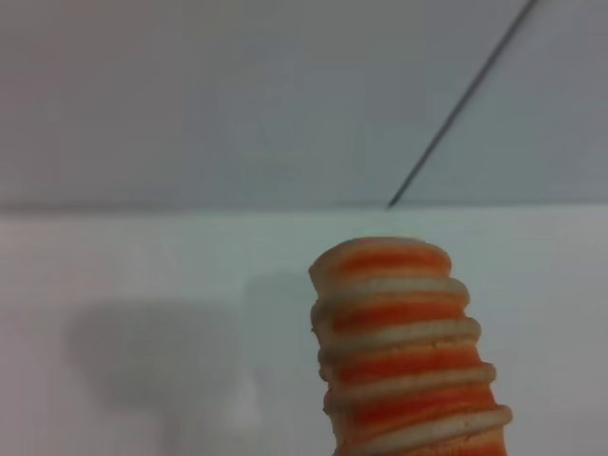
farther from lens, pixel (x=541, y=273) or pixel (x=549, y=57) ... pixel (x=541, y=273)
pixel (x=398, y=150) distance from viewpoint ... 37.6 cm
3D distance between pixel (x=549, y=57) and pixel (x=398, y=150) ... 10.2 cm
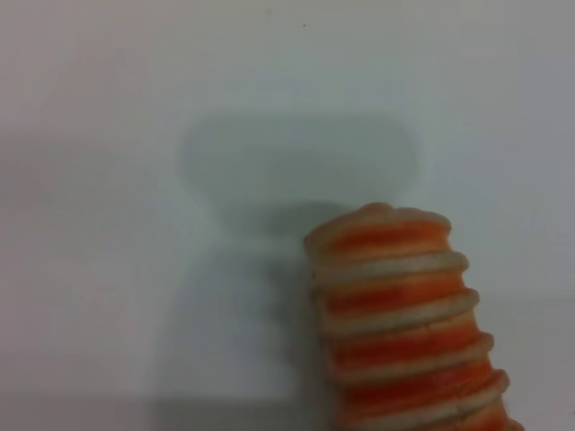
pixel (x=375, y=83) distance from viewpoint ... 26.7 cm
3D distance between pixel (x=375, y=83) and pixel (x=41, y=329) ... 18.9 cm
